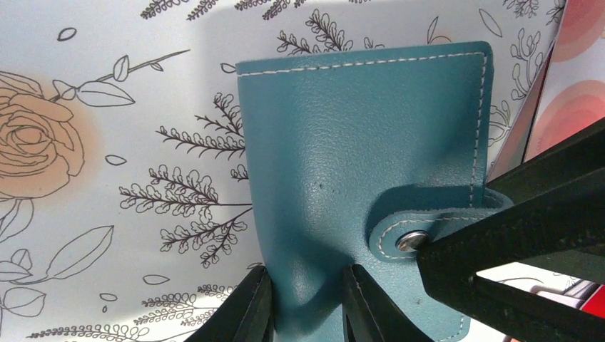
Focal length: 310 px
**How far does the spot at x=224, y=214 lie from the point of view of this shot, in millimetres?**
About 92 mm

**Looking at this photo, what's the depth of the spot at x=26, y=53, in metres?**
About 0.067 m

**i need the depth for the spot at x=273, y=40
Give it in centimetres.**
About 8.3 cm

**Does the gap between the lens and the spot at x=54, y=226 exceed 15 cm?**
No

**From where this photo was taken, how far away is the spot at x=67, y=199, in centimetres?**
About 7.7 cm

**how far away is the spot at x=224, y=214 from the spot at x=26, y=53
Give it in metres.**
About 0.059 m

